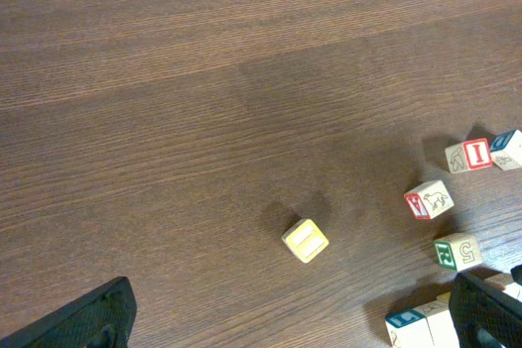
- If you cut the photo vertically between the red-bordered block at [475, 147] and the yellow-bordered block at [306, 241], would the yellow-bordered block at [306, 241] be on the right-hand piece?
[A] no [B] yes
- A
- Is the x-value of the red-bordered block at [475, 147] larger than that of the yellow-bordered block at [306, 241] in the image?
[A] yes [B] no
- A
